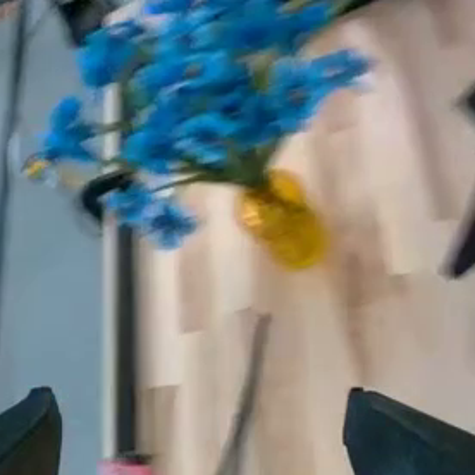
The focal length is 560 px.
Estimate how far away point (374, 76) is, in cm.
58.8
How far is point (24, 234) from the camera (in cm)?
203.1
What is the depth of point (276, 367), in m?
0.54
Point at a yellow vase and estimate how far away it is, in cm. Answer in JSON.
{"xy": [279, 217], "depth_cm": 49.8}
